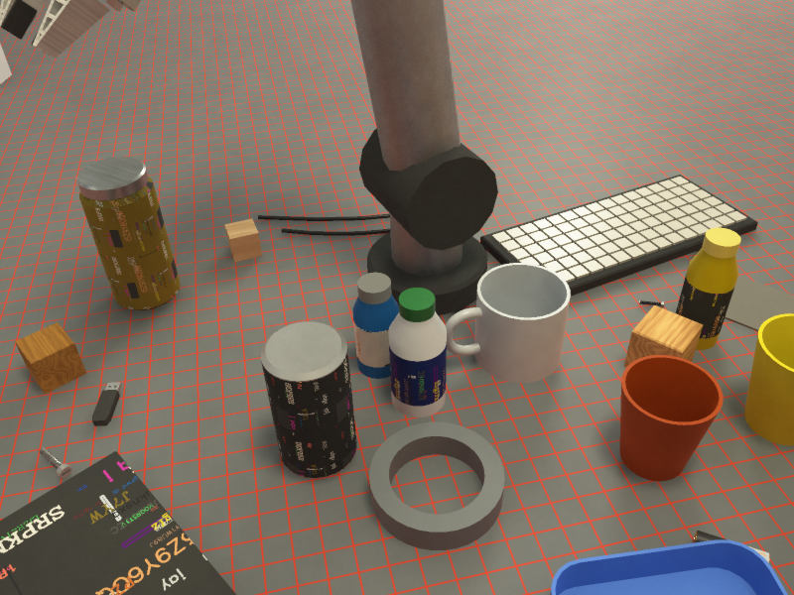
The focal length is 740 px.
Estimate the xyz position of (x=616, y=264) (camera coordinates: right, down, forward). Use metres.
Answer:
(0.241, -0.036, 0.807)

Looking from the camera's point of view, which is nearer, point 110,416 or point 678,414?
point 678,414

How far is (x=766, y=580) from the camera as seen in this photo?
1.655ft

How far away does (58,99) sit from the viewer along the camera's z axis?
123.8 centimetres

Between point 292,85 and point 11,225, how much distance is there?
0.521 metres

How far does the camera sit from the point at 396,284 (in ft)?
2.488

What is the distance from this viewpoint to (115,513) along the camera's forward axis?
567 millimetres

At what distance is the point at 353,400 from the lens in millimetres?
681

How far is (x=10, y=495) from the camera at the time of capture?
0.609 meters

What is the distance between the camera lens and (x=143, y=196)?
0.719 meters

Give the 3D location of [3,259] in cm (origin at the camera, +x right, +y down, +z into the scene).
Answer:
(-46.8, -4.5, 87.6)

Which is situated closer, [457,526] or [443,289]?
[457,526]

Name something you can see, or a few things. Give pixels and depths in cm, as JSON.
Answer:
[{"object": "USB stick", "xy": [106, 405], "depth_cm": 67.3}]

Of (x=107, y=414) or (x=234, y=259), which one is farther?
(x=234, y=259)

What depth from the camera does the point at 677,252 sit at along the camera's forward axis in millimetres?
828

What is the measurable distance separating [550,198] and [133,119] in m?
0.672

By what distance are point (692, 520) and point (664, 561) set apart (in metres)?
0.064

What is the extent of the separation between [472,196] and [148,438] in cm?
37.2
